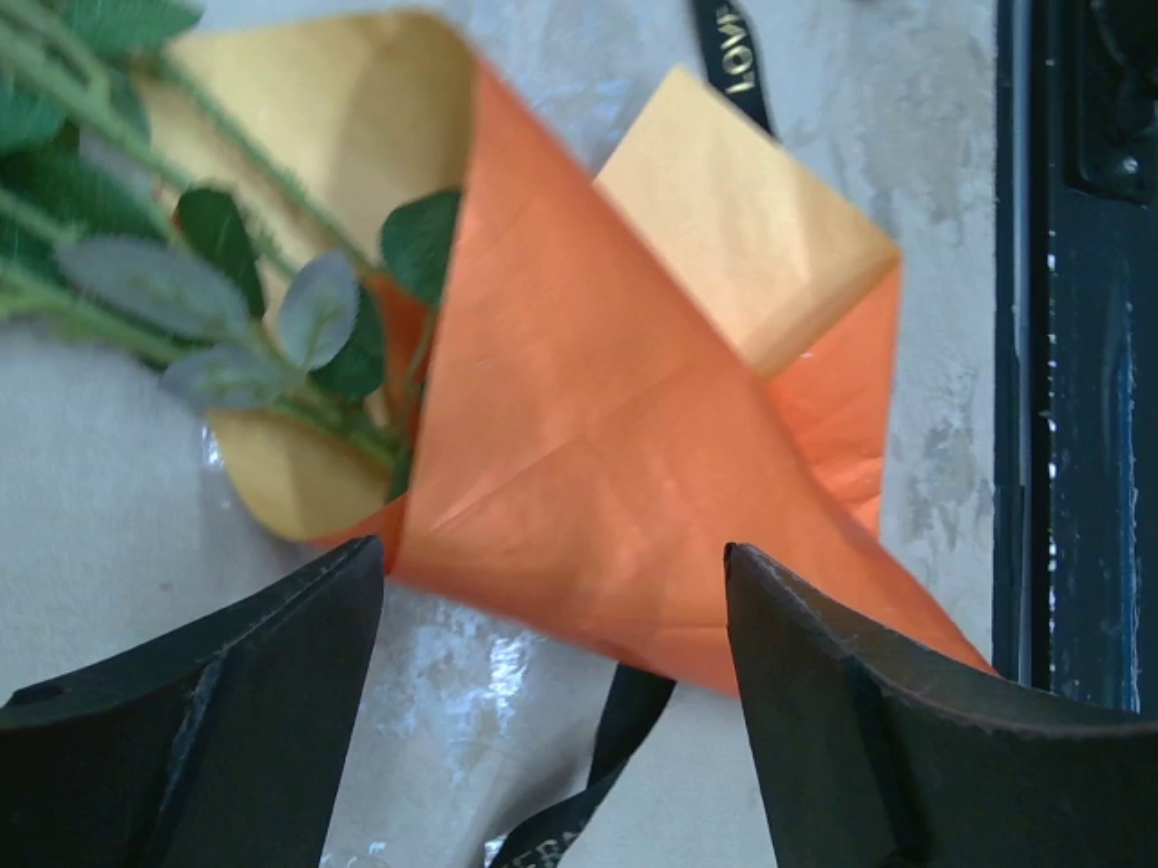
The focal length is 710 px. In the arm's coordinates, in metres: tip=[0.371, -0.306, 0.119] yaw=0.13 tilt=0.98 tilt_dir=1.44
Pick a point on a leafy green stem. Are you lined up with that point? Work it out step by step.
Leafy green stem: at (170, 71)
Where the gripper would land if lowered straight down: (512, 547)
Error right in the picture ~ -0.090 m
Error up in the picture ~ 0.137 m
Picture right, in the arm's axes = (cos(yaw), sin(yaw)) = (cos(0.13), sin(0.13)) = (0.992, 0.130)
Picture up, in the arm's axes = (-sin(yaw), cos(yaw)) = (-0.130, 0.992)
Move = error right * picture right + error up * picture up = -0.090 * (0.992, 0.130) + 0.137 * (-0.130, 0.992) = (-0.107, 0.124) m
Target = tip + move = (0.371, -0.306) + (-0.107, 0.124) = (0.264, -0.182) m
Distance to move = sqrt((-0.107)**2 + 0.124**2) = 0.164 m
Lined up (within 0.02 m)? 0.164 >= 0.02, so no
